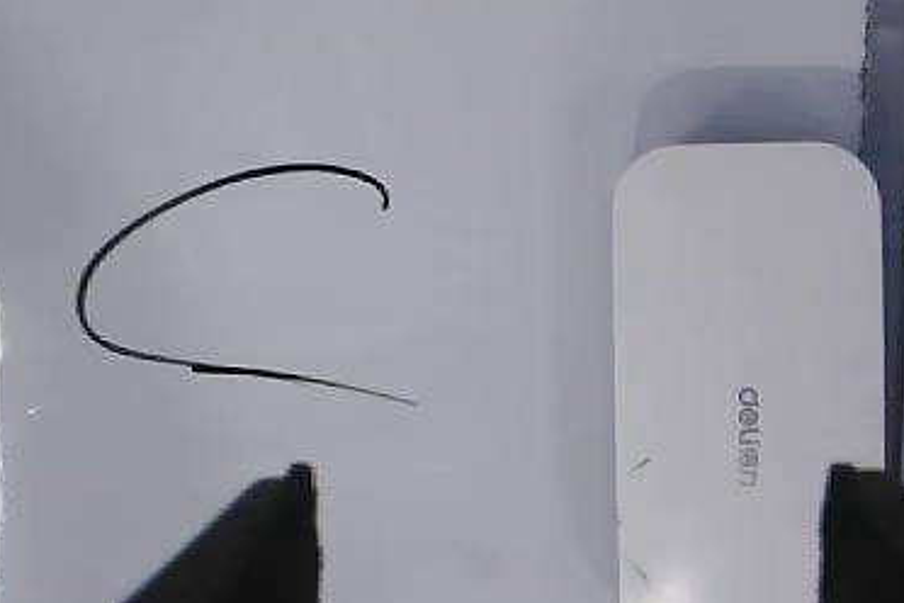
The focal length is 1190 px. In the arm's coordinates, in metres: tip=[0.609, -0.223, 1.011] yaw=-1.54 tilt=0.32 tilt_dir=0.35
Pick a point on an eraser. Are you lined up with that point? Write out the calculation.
Eraser: at (747, 407)
Where the gripper would land: (617, 326)
Offset right in the picture ≈ 0.029 m
Offset up in the picture ≈ -0.018 m
Picture right, in the arm's axes = (cos(yaw), sin(yaw)) = (cos(-1.54), sin(-1.54)) = (0.031, -1.000)
Picture up, in the arm's axes = (-sin(yaw), cos(yaw)) = (1.000, 0.031)
Move = offset right * picture right + offset up * picture up = 0.029 * (0.031, -1.000) + (-0.018) * (1.000, 0.031) = (-0.017, -0.030) m
New position = tip + move = (0.609, -0.223) + (-0.017, -0.030) = (0.592, -0.253) m
Length of the move = sqrt((-0.017)^2 + (-0.030)^2) = 0.034 m
Lined up (within 0.02 m)? 0.034 >= 0.02, so no
